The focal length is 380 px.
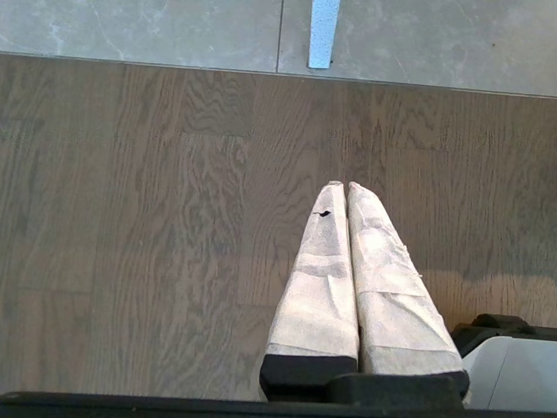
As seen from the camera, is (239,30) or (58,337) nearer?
(58,337)

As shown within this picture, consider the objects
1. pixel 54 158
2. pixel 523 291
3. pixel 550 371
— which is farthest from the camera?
pixel 54 158

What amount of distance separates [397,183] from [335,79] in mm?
237

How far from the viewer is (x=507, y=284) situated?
66.4 centimetres

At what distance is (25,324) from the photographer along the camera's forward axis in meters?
0.69

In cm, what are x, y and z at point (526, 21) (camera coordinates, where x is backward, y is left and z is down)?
(-74.2, -51.5, -39.1)

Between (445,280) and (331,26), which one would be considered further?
(445,280)

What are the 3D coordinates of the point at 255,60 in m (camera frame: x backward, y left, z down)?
(-0.749, 0.044, -0.291)

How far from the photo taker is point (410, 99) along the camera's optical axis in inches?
28.54

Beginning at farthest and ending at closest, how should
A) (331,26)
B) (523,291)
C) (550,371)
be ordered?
(523,291) > (331,26) > (550,371)

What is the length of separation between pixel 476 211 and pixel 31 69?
891mm

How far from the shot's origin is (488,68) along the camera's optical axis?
728 mm

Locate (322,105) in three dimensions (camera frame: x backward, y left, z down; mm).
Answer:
(-730, -88, -200)

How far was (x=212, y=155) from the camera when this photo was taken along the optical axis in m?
0.72

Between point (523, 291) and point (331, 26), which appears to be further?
point (523, 291)

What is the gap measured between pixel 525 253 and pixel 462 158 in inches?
8.44

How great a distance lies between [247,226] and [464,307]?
0.42m

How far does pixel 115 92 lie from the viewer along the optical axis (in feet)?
2.45

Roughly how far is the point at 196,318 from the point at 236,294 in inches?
3.14

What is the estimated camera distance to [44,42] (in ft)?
2.52

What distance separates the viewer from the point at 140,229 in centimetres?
70.3

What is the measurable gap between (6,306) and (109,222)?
0.739ft

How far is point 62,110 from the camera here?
744 millimetres
